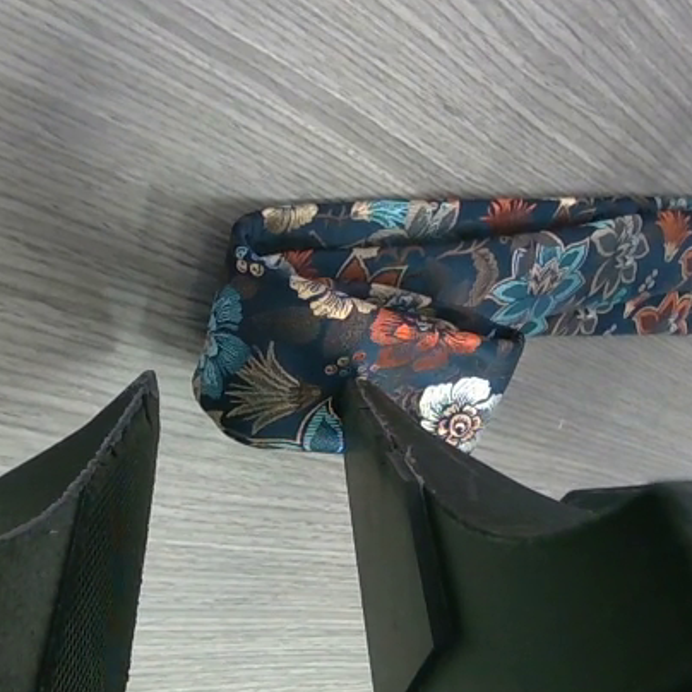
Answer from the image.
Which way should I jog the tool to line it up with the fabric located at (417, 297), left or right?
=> right
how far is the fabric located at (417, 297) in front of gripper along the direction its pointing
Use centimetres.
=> 3.7 cm
